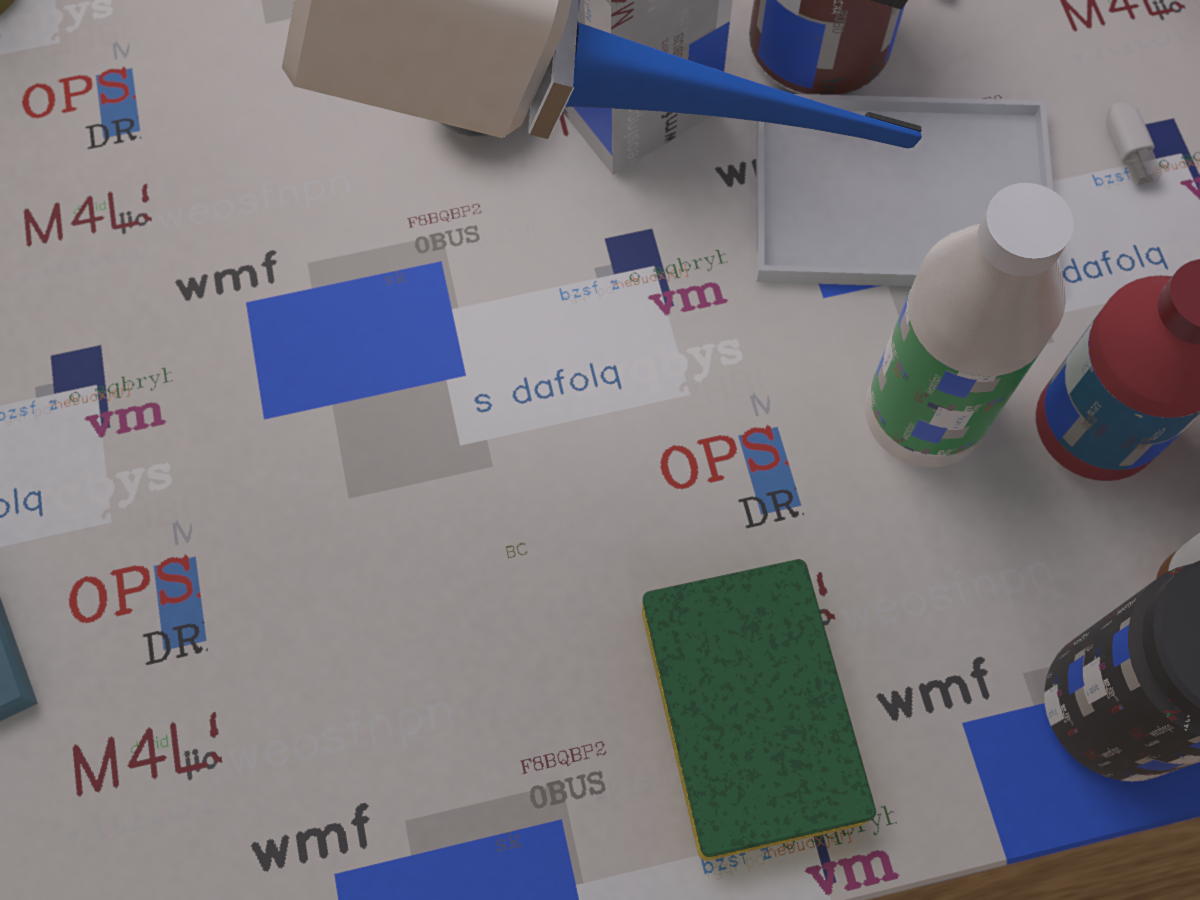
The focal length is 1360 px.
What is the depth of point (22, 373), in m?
0.645
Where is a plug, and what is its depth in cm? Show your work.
Position in the image: (1133, 143)
Edges: (1116, 103), (1150, 182)
Apparent size = sqrt((1150 - 1116)^2 + (182 - 103)^2) = 86 px
Real size: about 4.5 cm
Distance from the camera = focal length * real size / apparent size = 1360 * 4.5 / 86 = 71.2 cm
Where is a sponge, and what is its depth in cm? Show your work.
Position in the image: (755, 710)
Edges: (726, 574), (789, 841)
Apparent size = sqrt((789 - 726)^2 + (841 - 574)^2) = 274 px
Real size: about 11.1 cm
Distance from the camera = focal length * real size / apparent size = 1360 * 11.1 / 274 = 55.1 cm
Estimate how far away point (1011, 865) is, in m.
1.427
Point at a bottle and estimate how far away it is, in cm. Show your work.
Position in the image: (971, 328)
Edges: (913, 283), (1032, 363)
Apparent size = sqrt((1032 - 913)^2 + (363 - 283)^2) = 143 px
Real size: about 5.4 cm
Distance from the camera = focal length * real size / apparent size = 1360 * 5.4 / 143 = 51.4 cm
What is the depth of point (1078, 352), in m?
0.571
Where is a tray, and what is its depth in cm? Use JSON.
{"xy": [887, 190], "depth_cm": 67.0}
